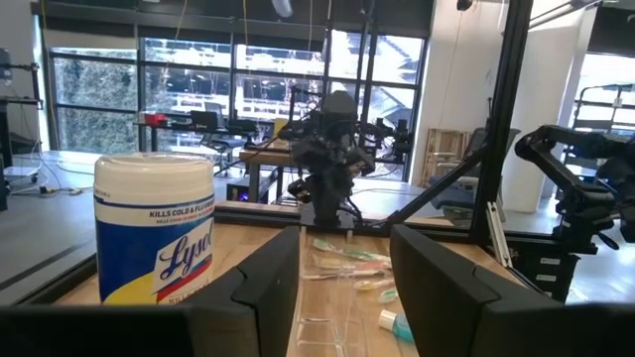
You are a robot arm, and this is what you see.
camera range to the spot at <87, 233>: 2.66 metres
farther item, the spot at <36, 296> vs the spot at <589, 277>: the spot at <589, 277>
range to the spot at <190, 128>: 3.82 metres
d_depth(the spot at <62, 83>, the spot at <33, 276>): 2.57 metres
the spot at <96, 171> camera range: 0.28 metres
real distance the spot at <33, 276> to the spot at <96, 171>: 2.41 metres
